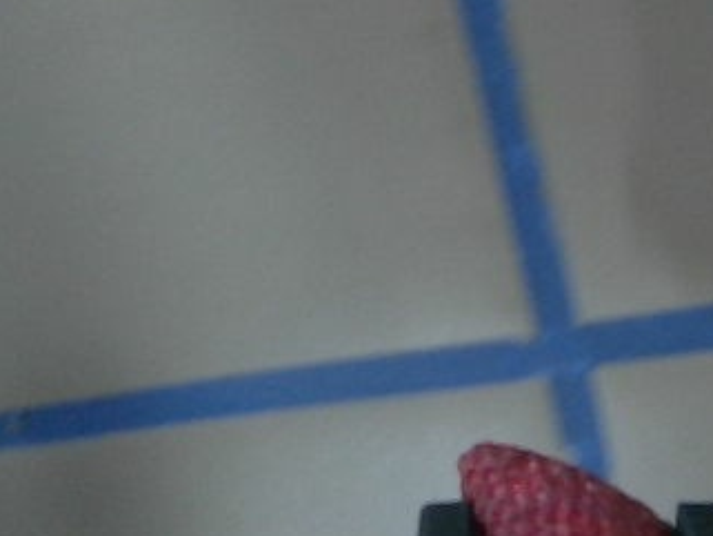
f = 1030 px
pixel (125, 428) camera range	10.2 in
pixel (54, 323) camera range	10.2 in
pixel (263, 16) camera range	8.7 in
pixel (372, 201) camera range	8.7 in
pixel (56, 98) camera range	9.6 in
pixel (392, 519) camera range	9.4 in
